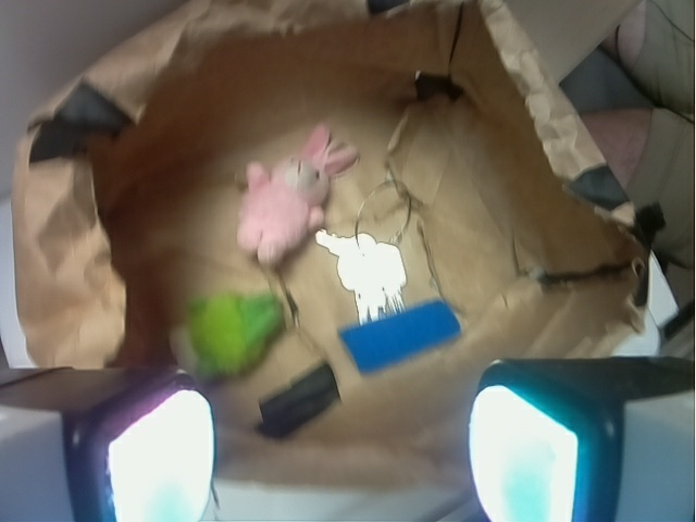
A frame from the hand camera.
> quick q: pixel (210,54) under 0.1m from the cam? Reply YES or NO.
NO
> Estimate the real-world distance between pixel (558,261) and pixel (288,175). (in metres) Number only.
0.170
> Camera-to-pixel (461,148) range in metres? Number only.
0.258
